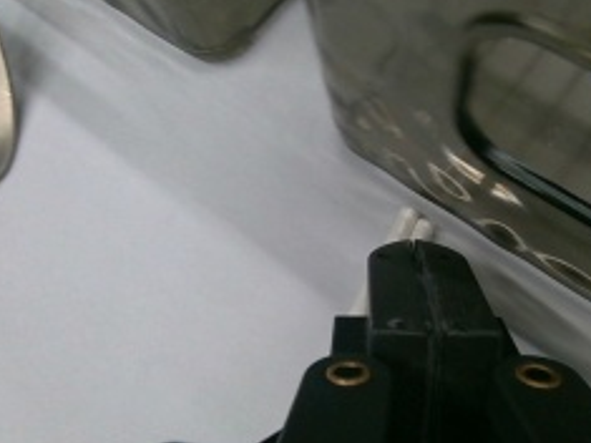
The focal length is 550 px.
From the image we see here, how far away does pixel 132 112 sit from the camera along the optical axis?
0.469 ft

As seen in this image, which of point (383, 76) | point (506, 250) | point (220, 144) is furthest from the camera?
point (220, 144)

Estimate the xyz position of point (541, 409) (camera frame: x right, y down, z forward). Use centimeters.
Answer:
(2.7, 2.1, 5.7)

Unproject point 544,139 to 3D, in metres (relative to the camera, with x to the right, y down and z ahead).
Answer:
(0.034, -0.011, 0.072)

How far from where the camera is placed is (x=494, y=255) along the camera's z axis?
110mm

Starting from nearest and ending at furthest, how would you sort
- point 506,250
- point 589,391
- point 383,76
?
point 589,391 → point 383,76 → point 506,250

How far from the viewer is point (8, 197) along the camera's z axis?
0.460 ft

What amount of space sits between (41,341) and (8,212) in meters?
0.034

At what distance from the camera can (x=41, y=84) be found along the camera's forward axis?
0.152 meters

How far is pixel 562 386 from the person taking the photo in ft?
0.198

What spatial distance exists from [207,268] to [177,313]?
11 millimetres

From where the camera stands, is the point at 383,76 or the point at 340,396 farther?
the point at 383,76

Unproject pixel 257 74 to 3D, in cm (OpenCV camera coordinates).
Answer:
(-0.9, -3.7, 14.0)

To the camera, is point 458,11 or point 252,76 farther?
point 252,76

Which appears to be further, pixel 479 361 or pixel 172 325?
pixel 172 325

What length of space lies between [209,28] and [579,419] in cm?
11.4

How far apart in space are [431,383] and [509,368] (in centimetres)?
1.0

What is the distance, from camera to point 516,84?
67 mm

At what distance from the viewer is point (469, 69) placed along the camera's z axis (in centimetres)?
7.1

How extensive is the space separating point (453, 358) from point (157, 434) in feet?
0.226

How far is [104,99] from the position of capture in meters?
0.146

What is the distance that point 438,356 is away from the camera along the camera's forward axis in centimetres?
6.8

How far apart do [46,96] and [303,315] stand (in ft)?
0.299
